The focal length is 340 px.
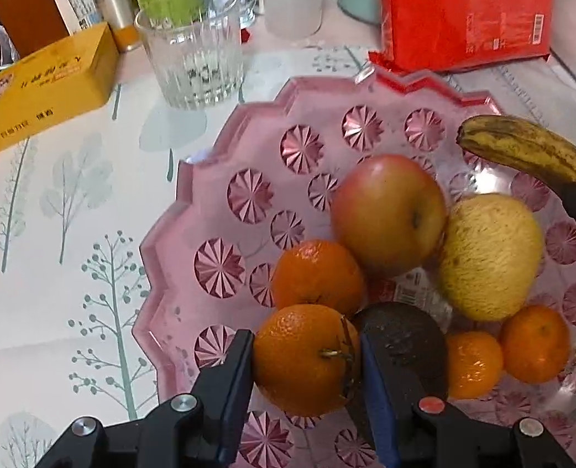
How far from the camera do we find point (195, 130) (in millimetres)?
262

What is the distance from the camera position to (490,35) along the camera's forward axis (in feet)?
0.837

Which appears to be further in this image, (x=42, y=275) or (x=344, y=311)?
(x=42, y=275)

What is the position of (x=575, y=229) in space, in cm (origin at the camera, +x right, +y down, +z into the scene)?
(18.9, -0.7, 16.5)

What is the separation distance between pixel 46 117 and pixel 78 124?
0.131 ft

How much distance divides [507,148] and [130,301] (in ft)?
0.794

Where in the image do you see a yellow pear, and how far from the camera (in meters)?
(490, 256), 0.143 meters

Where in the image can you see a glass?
[194, 46]

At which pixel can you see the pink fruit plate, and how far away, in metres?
[216, 190], 0.169 metres

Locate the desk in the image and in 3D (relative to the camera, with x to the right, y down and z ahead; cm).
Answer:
(45, 234), at (-19.5, -0.3, 22.2)

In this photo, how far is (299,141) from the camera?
19.6cm

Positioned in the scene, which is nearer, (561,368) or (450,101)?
(561,368)

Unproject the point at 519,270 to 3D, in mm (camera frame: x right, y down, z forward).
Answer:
(115, 17, 140)

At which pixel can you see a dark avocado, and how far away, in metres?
(407,339), 0.135 metres

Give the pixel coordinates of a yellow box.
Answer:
(45,90)

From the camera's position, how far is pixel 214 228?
166 millimetres

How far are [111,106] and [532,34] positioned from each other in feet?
1.545

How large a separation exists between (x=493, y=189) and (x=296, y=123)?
13.9 cm

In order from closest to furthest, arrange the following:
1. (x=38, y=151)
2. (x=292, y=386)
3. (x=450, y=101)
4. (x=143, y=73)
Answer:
(x=292, y=386), (x=450, y=101), (x=38, y=151), (x=143, y=73)

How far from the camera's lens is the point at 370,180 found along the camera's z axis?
161mm

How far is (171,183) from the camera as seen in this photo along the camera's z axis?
0.239 meters

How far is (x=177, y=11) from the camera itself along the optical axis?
10.69 inches

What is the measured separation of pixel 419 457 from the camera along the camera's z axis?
60 millimetres
